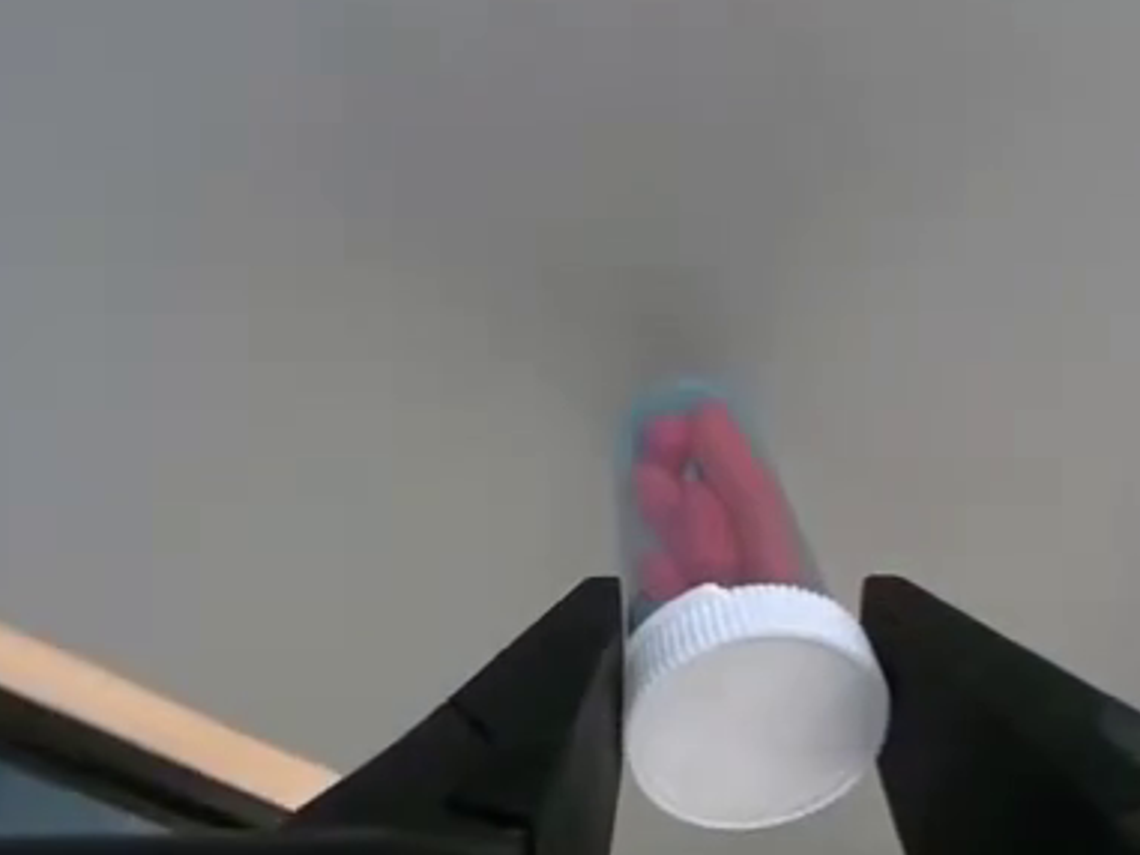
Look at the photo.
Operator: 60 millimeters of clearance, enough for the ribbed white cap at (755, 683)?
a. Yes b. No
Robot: a
